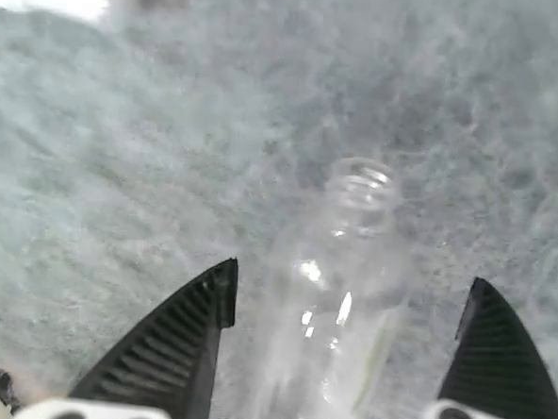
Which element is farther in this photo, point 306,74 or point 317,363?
point 317,363

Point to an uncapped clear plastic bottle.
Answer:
[339,293]

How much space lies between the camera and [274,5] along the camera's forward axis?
0.371 feet

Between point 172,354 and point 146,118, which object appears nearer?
point 172,354

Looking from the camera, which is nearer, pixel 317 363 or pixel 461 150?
pixel 461 150

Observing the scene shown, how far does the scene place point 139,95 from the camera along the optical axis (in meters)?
0.13

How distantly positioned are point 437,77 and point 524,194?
0.151 feet

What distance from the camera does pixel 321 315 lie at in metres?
0.16

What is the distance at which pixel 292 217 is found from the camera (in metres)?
0.14

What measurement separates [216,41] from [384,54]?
0.153 ft

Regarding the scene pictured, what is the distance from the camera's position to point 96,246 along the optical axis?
0.521 feet

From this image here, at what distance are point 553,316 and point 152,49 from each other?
0.16m

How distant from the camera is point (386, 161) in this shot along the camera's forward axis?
129 mm

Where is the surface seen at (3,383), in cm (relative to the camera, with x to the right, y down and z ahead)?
(-13.6, 8.6, 21.1)

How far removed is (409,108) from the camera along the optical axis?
0.396ft

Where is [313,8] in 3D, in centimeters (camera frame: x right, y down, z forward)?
(0.9, -5.3, 11.2)

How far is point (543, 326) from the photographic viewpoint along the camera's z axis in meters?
0.15

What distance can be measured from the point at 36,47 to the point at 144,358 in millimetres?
97
